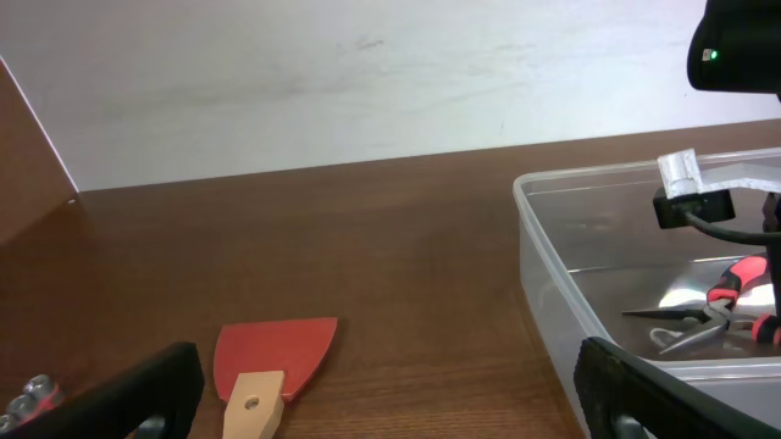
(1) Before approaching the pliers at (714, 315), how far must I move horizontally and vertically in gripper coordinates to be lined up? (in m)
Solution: right by 0.232 meters, down by 0.112 meters
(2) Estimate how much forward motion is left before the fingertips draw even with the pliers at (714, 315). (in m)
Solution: approx. 0.152 meters
